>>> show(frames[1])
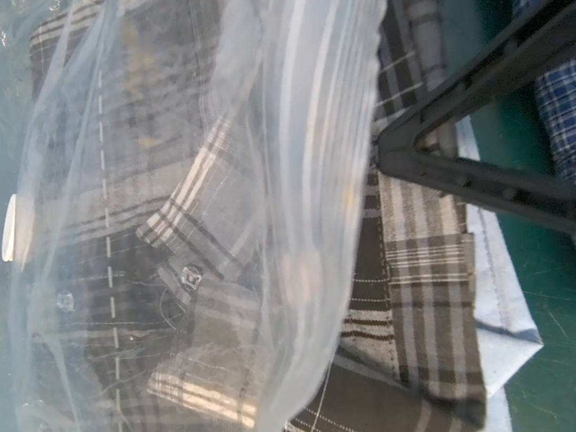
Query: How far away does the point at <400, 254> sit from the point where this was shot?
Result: Maybe 16.7 centimetres.
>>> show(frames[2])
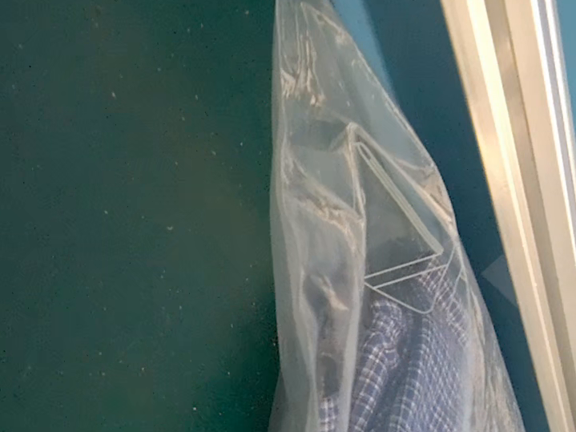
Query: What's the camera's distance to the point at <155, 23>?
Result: Roughly 17.9 centimetres from the viewpoint.
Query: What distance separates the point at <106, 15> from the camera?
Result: Approximately 16.4 centimetres.
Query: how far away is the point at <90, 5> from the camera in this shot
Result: Maybe 16.1 centimetres.
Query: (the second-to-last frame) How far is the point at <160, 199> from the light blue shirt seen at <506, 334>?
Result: Roughly 17.9 centimetres.
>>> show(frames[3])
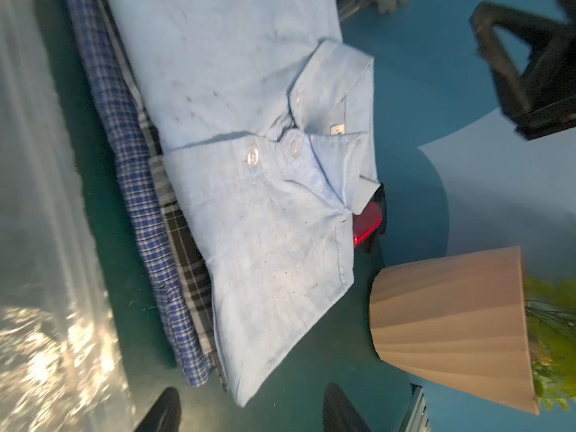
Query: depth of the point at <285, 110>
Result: Roughly 21.1 centimetres.
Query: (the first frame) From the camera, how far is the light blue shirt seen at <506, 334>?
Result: It's 17.1 centimetres away.
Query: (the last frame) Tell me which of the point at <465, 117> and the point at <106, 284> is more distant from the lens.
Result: The point at <465, 117> is further.
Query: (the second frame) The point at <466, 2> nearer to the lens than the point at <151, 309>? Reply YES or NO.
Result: NO
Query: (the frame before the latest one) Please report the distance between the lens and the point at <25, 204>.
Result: Maybe 13.8 centimetres.
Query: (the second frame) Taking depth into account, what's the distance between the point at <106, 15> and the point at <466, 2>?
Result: Close to 12.2 centimetres.
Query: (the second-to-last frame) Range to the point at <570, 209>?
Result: About 24.9 centimetres from the camera.
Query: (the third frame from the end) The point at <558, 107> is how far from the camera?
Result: Estimated at 18.4 centimetres.
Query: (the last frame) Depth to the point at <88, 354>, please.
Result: About 15.2 centimetres from the camera.
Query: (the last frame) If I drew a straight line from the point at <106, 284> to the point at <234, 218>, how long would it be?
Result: Roughly 9.1 centimetres.
